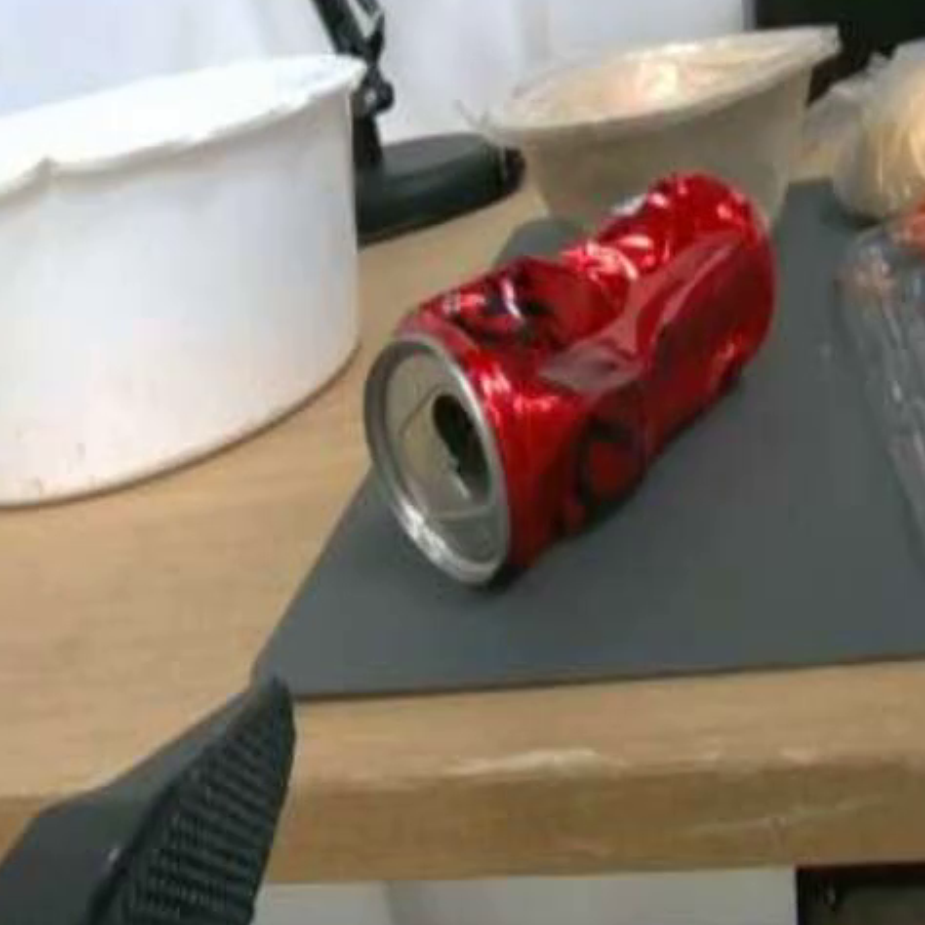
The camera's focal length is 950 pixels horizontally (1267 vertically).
Can u tell how long the crushed red can is
Use cm. Round it. Reply in plain English. -> The real-world length of the crushed red can comes to approximately 14 cm.
